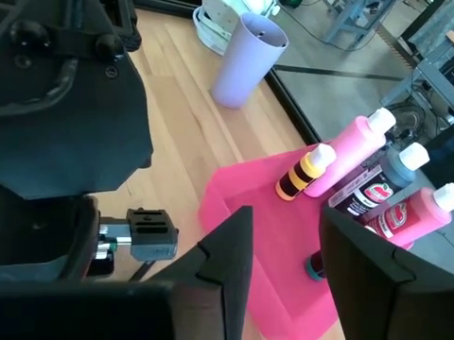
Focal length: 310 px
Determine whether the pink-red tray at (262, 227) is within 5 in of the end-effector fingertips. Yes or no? No.
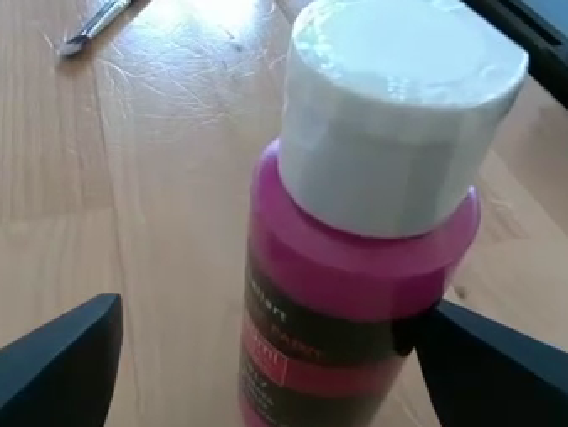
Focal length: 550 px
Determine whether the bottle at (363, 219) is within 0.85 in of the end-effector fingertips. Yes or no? No.
